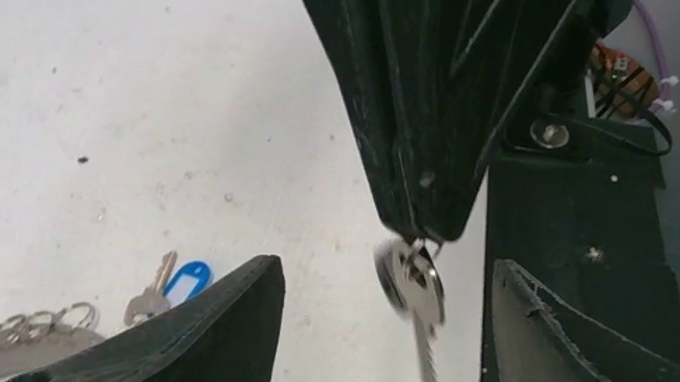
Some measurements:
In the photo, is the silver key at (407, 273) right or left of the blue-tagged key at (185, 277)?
right
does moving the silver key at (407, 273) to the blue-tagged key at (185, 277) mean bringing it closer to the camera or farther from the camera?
farther
